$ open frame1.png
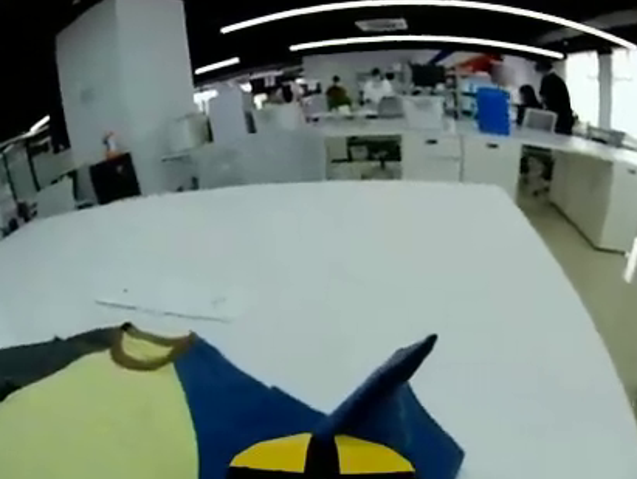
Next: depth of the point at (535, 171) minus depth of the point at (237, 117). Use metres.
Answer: 0.85
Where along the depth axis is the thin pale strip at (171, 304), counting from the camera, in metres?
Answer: 0.43
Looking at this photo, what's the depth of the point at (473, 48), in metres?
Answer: 4.79
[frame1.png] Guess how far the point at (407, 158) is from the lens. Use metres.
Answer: 2.09
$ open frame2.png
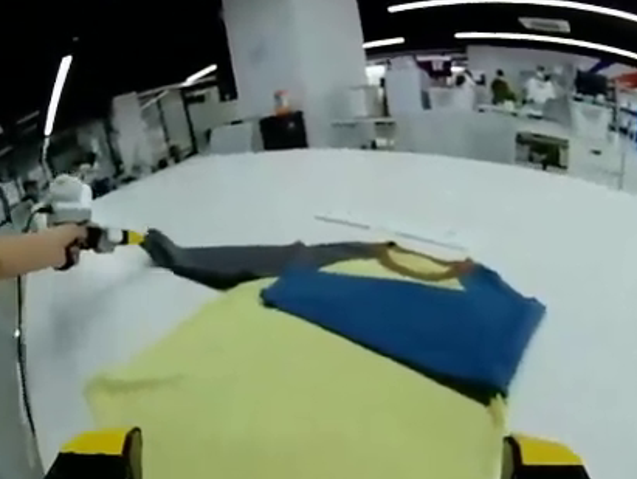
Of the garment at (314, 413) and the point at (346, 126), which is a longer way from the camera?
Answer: point at (346, 126)
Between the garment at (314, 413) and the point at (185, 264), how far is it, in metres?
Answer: 0.37
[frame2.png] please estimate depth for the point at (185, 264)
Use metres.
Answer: 0.51
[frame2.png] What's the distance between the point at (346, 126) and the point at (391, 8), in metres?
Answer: 3.35
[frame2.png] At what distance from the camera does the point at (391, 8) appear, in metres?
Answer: 4.52
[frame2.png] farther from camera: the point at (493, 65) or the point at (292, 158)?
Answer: point at (493, 65)
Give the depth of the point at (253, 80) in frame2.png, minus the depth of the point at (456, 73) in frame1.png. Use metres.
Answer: -1.82
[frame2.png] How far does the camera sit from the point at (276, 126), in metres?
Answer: 2.92
